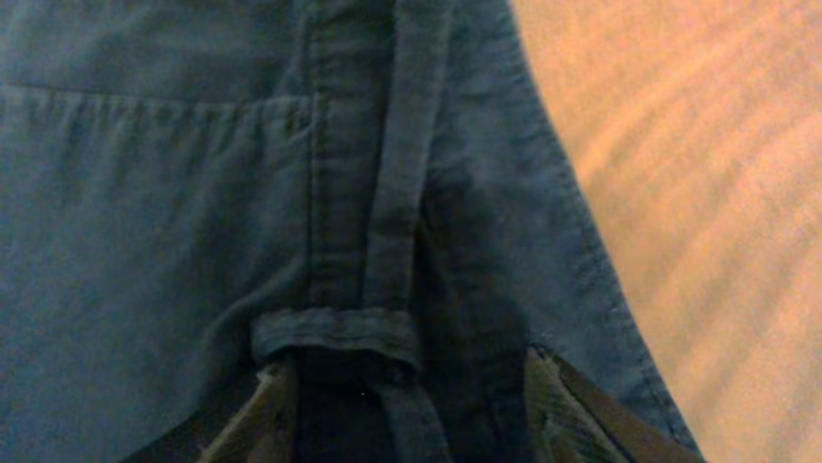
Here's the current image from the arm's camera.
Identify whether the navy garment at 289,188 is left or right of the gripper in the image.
left
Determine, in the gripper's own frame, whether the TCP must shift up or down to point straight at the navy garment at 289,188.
up
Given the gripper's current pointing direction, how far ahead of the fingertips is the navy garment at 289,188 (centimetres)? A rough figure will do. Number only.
3
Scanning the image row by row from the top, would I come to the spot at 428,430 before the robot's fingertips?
no
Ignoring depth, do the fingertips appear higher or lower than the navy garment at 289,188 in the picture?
lower
